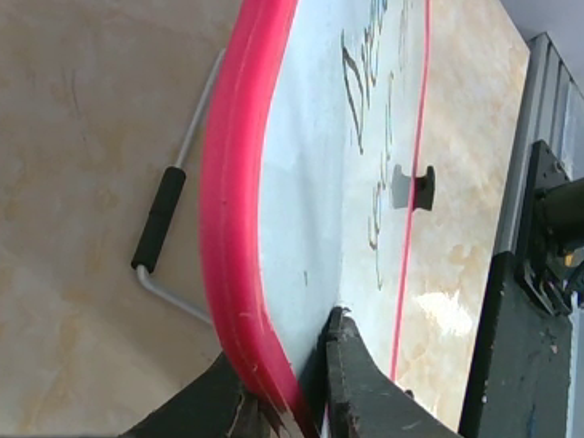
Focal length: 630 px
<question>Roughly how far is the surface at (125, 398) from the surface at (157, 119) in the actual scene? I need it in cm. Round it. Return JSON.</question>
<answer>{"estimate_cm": 13}</answer>
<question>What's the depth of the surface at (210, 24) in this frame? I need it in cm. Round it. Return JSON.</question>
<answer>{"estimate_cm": 34}</answer>
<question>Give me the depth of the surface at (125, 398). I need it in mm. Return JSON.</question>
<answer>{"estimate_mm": 243}</answer>
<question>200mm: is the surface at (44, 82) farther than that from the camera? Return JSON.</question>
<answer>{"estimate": true}</answer>
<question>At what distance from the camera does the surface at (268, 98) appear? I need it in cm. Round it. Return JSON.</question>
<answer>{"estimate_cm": 8}</answer>
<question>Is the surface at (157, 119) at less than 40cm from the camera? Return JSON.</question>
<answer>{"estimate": true}</answer>
